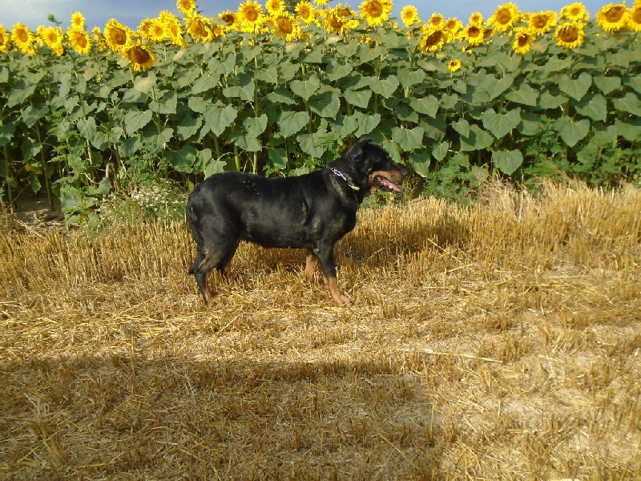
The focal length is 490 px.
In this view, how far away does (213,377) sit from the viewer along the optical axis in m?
3.47

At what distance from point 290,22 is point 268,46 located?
722 millimetres

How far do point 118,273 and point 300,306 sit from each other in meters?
2.11

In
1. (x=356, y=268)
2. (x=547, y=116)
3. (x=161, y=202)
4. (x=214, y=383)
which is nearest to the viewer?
(x=214, y=383)

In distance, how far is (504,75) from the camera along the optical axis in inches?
278

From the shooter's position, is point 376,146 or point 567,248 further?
point 567,248

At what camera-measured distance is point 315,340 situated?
3908mm

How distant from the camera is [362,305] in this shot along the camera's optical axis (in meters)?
4.54

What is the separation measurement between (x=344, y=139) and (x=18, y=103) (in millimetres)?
4599

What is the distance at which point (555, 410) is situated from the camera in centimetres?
308

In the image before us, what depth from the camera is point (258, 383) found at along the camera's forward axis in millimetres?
3412

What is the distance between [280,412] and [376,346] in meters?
1.06

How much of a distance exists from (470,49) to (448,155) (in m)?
1.85

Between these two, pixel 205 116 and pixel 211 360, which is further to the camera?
pixel 205 116

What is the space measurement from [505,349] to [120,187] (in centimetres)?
553

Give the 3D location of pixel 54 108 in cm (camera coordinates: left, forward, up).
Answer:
(369, 680, 183)

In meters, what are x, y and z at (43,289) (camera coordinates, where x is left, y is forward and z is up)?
(2.76, 4.89, -0.48)

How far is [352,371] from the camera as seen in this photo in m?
3.48

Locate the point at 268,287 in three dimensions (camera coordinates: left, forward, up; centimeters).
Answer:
(52, 489, -47)

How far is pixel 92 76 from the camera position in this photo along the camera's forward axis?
21.6 ft

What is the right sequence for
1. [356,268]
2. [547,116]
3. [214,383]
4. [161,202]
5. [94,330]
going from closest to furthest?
[214,383]
[94,330]
[356,268]
[161,202]
[547,116]

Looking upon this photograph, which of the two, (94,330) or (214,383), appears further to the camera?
(94,330)

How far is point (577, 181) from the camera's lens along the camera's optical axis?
22.7ft
